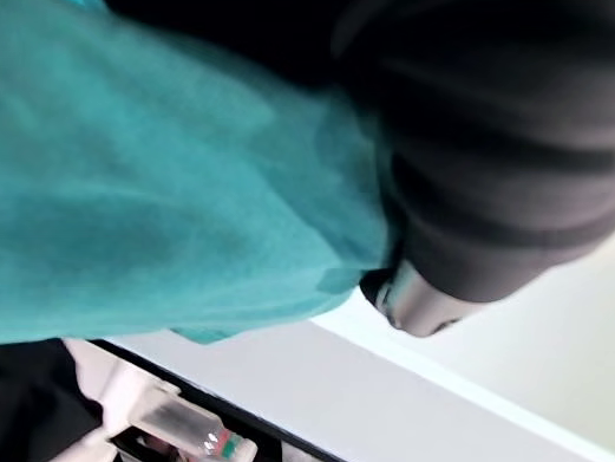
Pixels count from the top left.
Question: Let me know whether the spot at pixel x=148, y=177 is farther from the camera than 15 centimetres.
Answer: Nope.

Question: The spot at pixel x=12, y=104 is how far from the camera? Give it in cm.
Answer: 6.3 centimetres.

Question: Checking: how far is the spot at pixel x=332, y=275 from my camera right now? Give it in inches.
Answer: 3.7 inches.

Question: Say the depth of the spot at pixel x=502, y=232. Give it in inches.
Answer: 2.8 inches.

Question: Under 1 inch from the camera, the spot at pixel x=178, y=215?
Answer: Nope.

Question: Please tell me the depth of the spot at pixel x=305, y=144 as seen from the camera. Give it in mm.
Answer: 79 millimetres.

